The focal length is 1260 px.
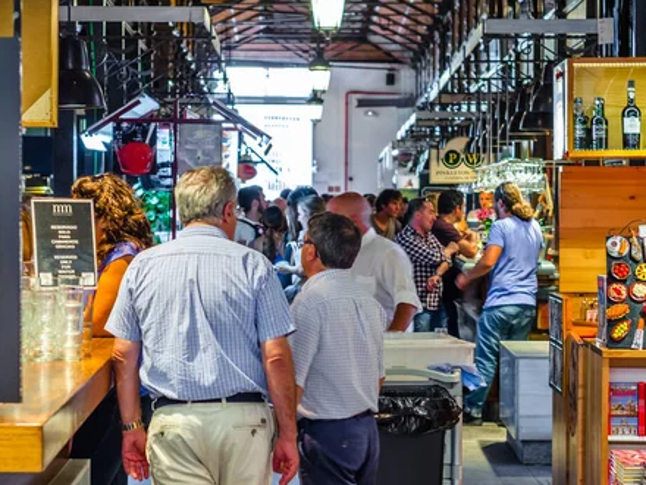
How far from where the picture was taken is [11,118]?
2.60 meters

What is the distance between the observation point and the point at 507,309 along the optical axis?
931cm

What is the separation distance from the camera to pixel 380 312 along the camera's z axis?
4.83 metres

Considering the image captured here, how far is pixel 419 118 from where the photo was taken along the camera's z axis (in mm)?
19204

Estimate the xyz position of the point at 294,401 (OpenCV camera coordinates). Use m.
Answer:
(-0.09, 0.50, 3.96)

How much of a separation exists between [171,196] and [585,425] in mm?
6058

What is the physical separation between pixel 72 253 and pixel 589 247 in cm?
277

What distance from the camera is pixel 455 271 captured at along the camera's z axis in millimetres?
11683

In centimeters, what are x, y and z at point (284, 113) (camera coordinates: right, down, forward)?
(-103, -341, 3336)

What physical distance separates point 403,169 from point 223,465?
24219 mm

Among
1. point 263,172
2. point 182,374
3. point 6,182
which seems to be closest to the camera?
point 6,182

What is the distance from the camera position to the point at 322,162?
34.3 m

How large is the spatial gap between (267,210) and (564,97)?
20.1ft

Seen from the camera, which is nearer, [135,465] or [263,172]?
[135,465]

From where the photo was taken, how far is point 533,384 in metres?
8.13

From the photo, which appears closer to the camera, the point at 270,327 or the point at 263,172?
the point at 270,327

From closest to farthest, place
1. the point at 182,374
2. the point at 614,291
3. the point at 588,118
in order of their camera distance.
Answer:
the point at 182,374 → the point at 614,291 → the point at 588,118

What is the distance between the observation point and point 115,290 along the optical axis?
4.52m

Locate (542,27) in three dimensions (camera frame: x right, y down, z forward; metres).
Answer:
(1.54, -1.51, 8.84)

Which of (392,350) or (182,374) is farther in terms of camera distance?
(392,350)

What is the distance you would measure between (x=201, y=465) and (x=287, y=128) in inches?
1196

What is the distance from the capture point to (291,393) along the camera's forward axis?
12.9ft

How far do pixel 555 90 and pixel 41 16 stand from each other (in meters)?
2.74
